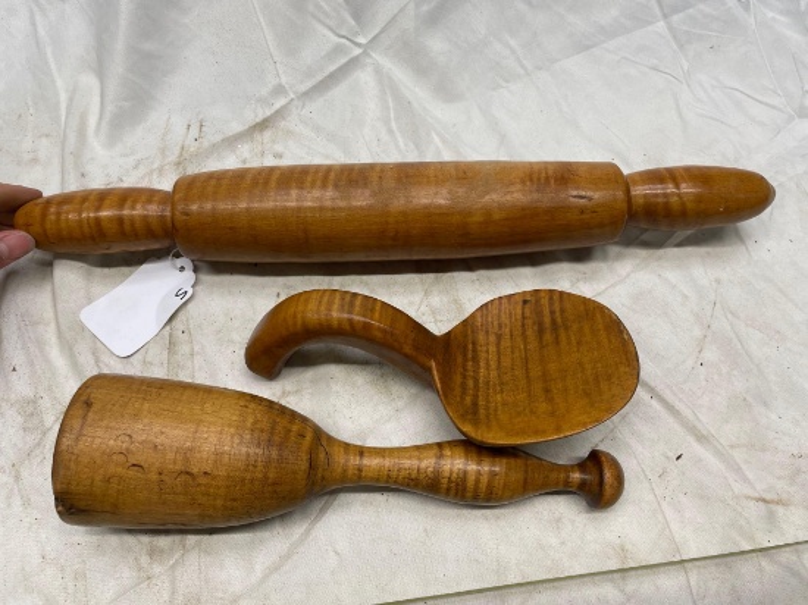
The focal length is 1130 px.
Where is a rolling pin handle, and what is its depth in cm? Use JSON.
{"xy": [695, 197], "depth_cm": 63.3}
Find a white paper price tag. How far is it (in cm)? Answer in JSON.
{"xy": [140, 304], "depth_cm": 65.7}
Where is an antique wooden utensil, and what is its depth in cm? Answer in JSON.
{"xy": [391, 209], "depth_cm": 61.6}
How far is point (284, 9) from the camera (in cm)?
73.0
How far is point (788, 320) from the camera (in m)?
0.666
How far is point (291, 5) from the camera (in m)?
0.730
